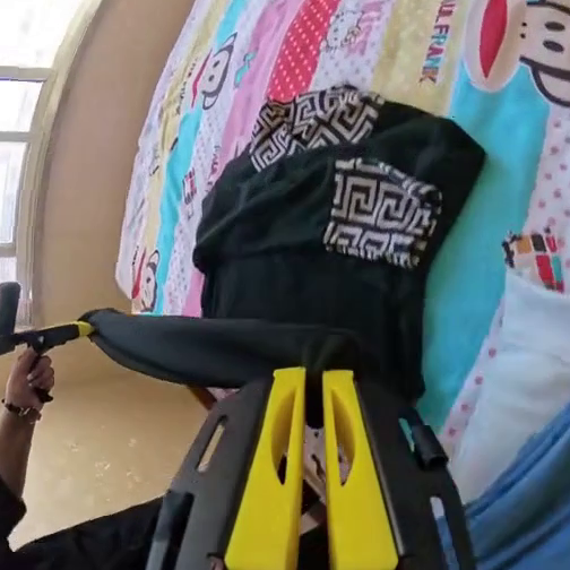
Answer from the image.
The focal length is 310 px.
> How far does the camera sit from the spot at pixel (366, 324)? Use cm. Roughly is fine. Write numbers in words.
thirty-one centimetres
> What depth does the camera see the spot at pixel (354, 320) at? Use cm. Roughly is fine. Write numbers in words.
thirty-two centimetres
> What depth would a depth sensor at the camera report for the spot at pixel (324, 219)? Use cm. Roughly is fine. Write numbers in words.
thirty-five centimetres
> Find the depth of the spot at pixel (53, 474). Use cm. Roughly is fine. Write numbers in words.
ninety-four centimetres
> Give the depth of the spot at pixel (481, 293) relative to the camera. Use cm. Roughly is fine. Write numbers in words.
twenty-five centimetres
